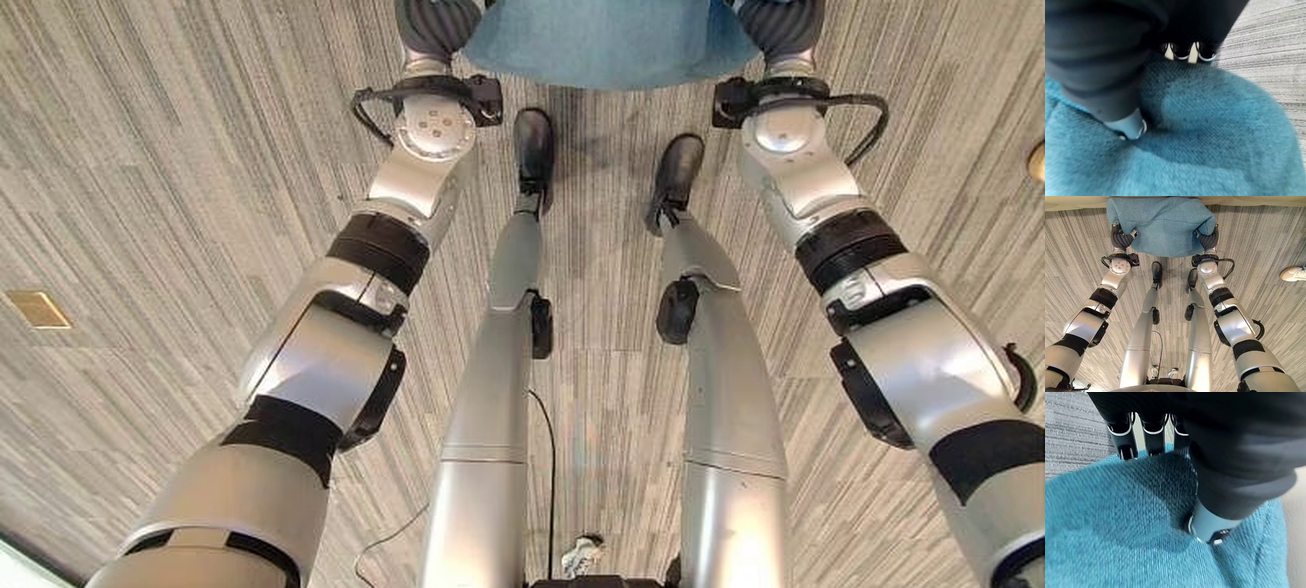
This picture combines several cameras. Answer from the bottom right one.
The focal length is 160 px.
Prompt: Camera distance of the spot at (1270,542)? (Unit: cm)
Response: 14 cm

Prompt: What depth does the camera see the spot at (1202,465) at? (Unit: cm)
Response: 8 cm

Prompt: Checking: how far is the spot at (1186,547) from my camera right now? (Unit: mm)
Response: 137 mm

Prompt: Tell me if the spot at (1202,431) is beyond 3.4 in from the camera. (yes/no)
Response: no

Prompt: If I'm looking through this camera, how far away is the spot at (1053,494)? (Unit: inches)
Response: 5 in

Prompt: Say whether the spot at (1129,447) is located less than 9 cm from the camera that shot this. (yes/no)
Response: no

